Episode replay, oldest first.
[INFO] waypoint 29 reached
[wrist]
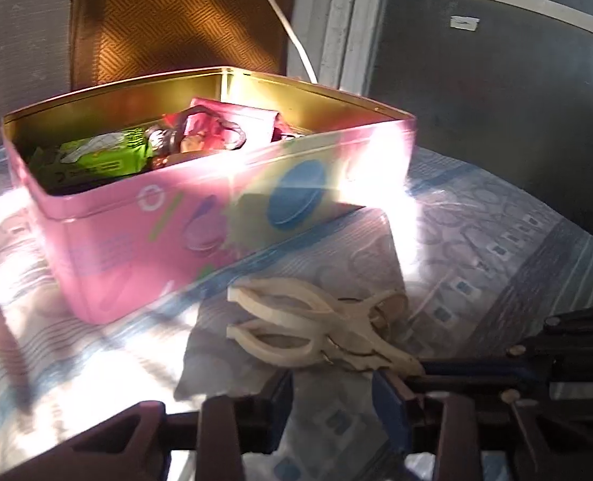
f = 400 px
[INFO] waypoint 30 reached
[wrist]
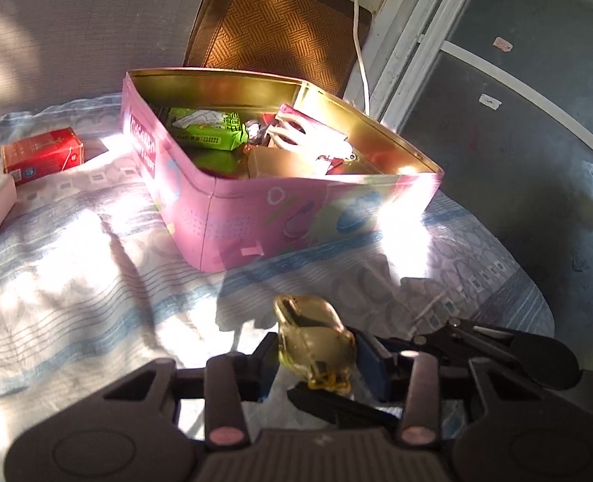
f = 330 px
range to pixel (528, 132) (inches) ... 17
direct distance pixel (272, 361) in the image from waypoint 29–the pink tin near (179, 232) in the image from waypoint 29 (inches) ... 3
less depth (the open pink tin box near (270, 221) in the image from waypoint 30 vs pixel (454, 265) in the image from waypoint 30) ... open pink tin box near (270, 221) in the image from waypoint 30
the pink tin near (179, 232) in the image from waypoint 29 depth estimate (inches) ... 8
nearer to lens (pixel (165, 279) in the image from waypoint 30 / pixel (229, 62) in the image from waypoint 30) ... pixel (165, 279) in the image from waypoint 30
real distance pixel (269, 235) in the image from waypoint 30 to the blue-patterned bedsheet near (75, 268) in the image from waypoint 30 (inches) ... 5
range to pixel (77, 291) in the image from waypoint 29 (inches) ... 7
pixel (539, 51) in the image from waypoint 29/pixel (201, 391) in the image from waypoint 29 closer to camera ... pixel (201, 391) in the image from waypoint 29
